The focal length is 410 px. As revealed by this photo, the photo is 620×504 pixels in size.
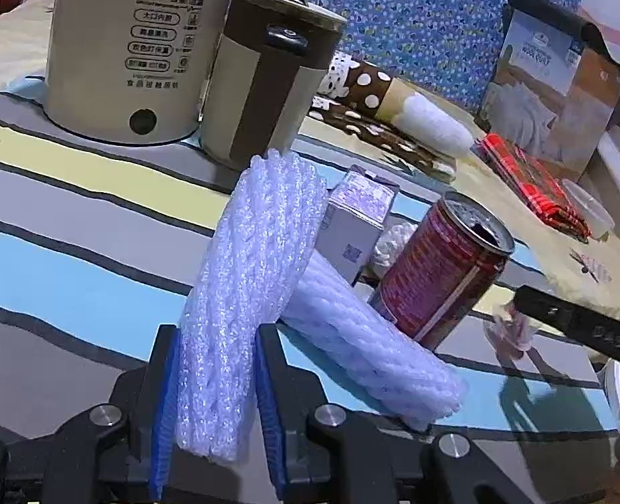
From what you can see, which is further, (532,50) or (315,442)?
(532,50)

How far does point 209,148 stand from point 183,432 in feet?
0.81

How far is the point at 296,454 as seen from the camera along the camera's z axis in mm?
73

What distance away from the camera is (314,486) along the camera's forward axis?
0.07 meters

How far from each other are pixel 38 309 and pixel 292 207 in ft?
0.38

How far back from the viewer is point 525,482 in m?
0.19

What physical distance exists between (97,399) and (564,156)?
1.49 m

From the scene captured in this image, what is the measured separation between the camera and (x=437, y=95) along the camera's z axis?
1457 millimetres

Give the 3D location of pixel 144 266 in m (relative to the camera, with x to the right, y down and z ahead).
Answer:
(-0.083, 0.008, 0.196)

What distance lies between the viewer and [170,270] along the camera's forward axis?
202 mm

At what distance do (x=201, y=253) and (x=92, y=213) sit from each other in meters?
0.07

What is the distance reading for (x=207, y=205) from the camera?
0.848ft

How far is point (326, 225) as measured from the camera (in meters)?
0.23

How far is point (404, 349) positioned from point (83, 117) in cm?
26.0

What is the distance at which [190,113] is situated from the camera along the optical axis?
301 mm

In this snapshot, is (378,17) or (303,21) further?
(378,17)

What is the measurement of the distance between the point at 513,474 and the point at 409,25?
1442mm

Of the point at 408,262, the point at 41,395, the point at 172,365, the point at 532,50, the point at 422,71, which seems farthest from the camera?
the point at 422,71

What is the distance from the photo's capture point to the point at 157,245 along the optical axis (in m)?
0.21

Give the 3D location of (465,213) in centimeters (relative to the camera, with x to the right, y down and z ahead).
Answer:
(7.9, -1.8, 19.7)

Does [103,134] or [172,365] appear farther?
[103,134]

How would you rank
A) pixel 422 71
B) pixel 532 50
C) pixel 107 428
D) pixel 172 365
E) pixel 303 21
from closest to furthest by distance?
pixel 107 428, pixel 172 365, pixel 303 21, pixel 532 50, pixel 422 71

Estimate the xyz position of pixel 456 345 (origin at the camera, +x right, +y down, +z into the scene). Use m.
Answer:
(0.098, 0.061, 0.256)
